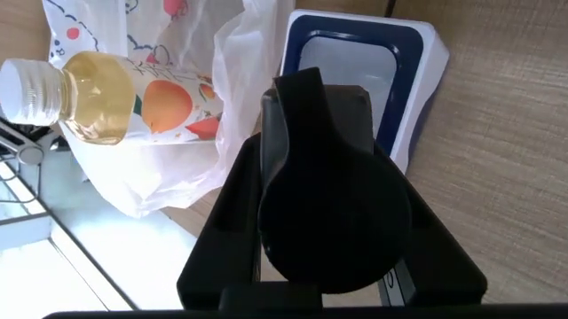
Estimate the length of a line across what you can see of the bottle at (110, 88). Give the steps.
Real span ≈ 6.3 cm
Opposite edges: (100, 144), (117, 57)
Apparent span = √((117 - 100)² + (144 - 57)²) = 89 px
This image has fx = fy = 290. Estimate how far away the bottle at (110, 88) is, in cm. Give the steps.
Distance = focal length · real span / apparent span = 290 · 6.3 / 89 = 20.5 cm
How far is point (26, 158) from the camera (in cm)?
149.8
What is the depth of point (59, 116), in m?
0.18
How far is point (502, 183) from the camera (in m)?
0.18
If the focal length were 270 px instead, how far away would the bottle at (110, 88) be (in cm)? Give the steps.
Distance = focal length · real span / apparent span = 270 · 6.3 / 89 = 19.1 cm
